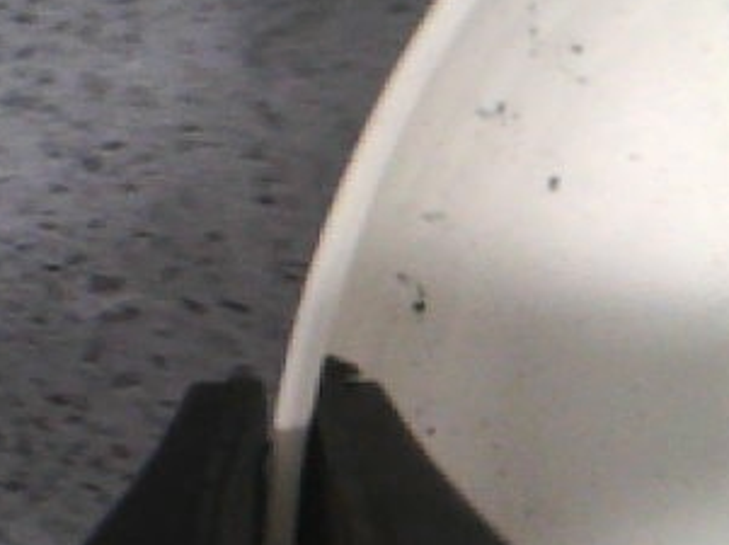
What distance separates the spot at pixel x=475, y=391 from the camera?
Approximately 15.4 centimetres.
What distance separates the spot at pixel x=400, y=156 from the camera?
Approximately 14.1 centimetres.
What distance separates the spot at pixel x=575, y=207 from the camera?
Approximately 15.5 centimetres.
What distance separates the spot at pixel x=512, y=502 from the camera?
Approximately 15.9 centimetres.
What distance separates the spot at pixel x=633, y=538 from the camera?
Approximately 16.7 centimetres.
What distance separates the spot at pixel x=117, y=514 from the camera?
Approximately 9.2 centimetres.
distance from camera to the spot at pixel x=226, y=262?
Approximately 15.7 centimetres.
